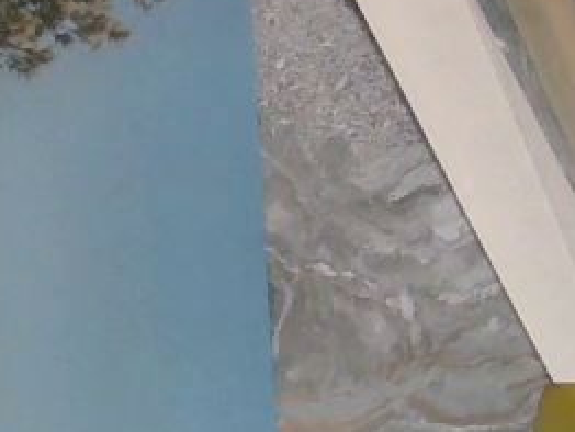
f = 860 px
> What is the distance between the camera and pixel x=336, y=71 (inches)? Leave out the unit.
10.6
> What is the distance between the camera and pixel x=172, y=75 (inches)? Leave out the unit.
9.3
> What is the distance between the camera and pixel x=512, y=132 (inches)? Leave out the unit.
12.1
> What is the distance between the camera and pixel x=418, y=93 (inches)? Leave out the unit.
11.3
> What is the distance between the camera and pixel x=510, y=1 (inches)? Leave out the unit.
12.4
